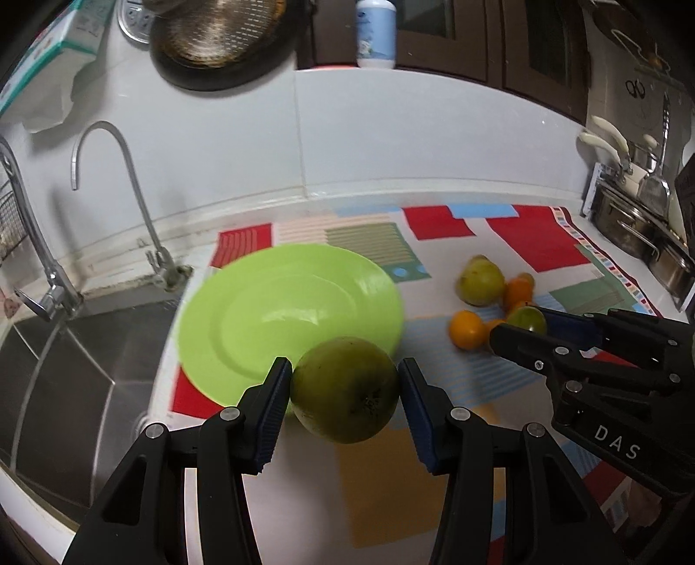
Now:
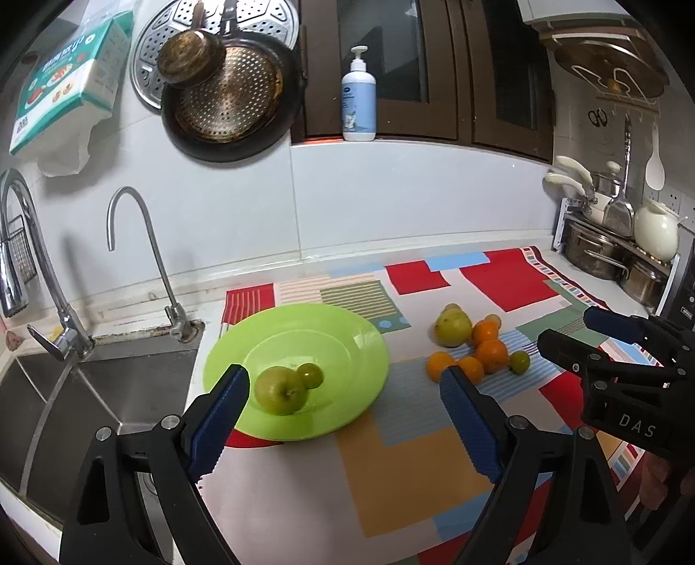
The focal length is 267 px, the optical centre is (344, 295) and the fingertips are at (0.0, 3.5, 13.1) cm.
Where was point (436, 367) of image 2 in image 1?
[460, 328]
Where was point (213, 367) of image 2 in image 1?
[191, 317]
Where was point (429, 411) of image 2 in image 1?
[451, 384]
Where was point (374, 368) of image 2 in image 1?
[385, 324]
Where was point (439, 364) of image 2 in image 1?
[463, 325]
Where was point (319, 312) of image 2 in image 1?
[320, 254]
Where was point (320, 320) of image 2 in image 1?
[322, 264]
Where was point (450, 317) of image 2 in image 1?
[478, 269]
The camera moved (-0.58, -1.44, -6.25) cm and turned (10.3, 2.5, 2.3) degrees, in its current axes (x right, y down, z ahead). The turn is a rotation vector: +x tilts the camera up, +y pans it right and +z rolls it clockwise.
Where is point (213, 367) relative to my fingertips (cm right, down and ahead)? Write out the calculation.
Same point in image 1: (191, 317)
Lens distortion: significant, but it mostly cancels in the depth
With the camera's turn undone = (191, 317) rotated by (-10.3, -2.5, -2.3) degrees = (171, 375)
Parallax in x = 171 - 213 = -42 px
Pixels from centre = 171 - 344 = -173 px
Depth = (focal length × move right - pixels from centre × move ahead) / parallax = (267 × (-0.58) - (-173) × (-6.25)) / (-42) = (-154.86 - 1081.25) / (-42) = -1236.11 / (-42) = 29.4 cm
Right of the camera ≈ -16.2 cm
Down from the camera ≈ 9.0 cm
From the fingertips = (right, down, depth) - fingertips = (-16.2, 9.0, 29.4) - (0.0, 3.5, 13.1) = (-16.2, 5.5, 16.3) cm
Is that point where the fingertips would close? no
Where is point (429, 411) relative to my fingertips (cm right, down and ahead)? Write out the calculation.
Same point in image 1: (451, 384)
Lens distortion: too large to triangulate
Estimated depth ≈ 24.8 cm
Right of the camera ≈ 8.8 cm
Down from the camera ≈ 12.0 cm
From the fingertips = (right, down, depth) - fingertips = (8.8, 12.0, 24.8) - (0.0, 3.5, 13.1) = (8.8, 8.5, 11.7) cm
Is that point where the fingertips would close? no
